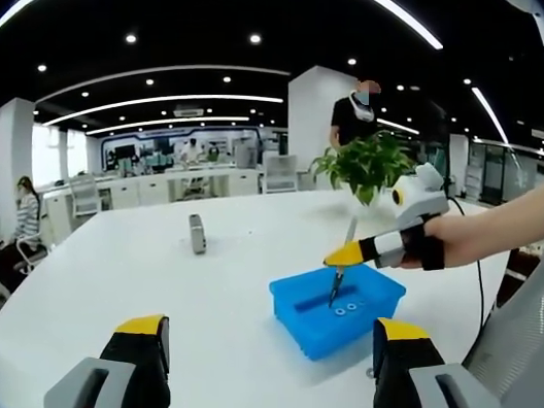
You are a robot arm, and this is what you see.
Prompt: Any idea how far the spot at (141, 140) is from the potted plant at pixel (365, 164)? Roughly is fine.
Response: 577 centimeters.

Prompt: is the camera less than 1000 centimeters away from the spot at (94, 162)
Response: Yes.

Prompt: Need to know if the potted plant at pixel (365, 164) is further from the camera than the standing person at pixel (353, 116).
Response: No.

